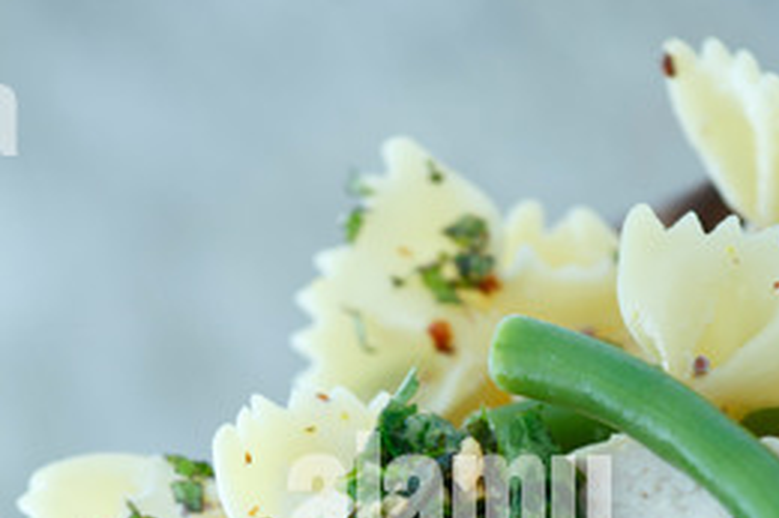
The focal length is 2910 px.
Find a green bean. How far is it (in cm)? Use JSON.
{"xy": [696, 456], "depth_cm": 30.2}
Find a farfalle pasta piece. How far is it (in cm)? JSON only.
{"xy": [444, 285], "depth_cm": 41.1}
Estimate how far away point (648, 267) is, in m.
0.330
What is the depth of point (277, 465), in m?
0.345
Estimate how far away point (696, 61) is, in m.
0.395
